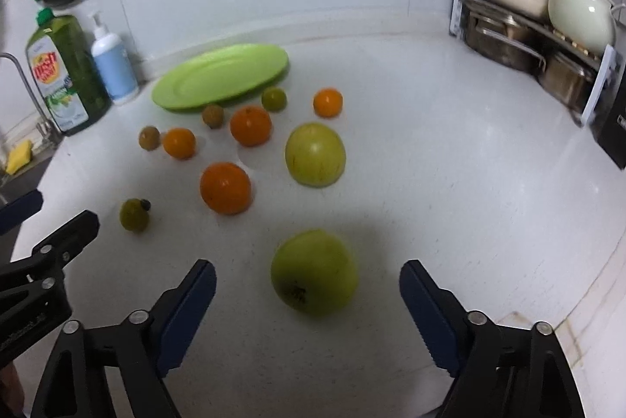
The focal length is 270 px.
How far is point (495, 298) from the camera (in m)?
0.142
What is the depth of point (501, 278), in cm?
15.0
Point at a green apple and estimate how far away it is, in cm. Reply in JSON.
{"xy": [314, 272], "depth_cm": 12.6}
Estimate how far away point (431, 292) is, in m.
0.081
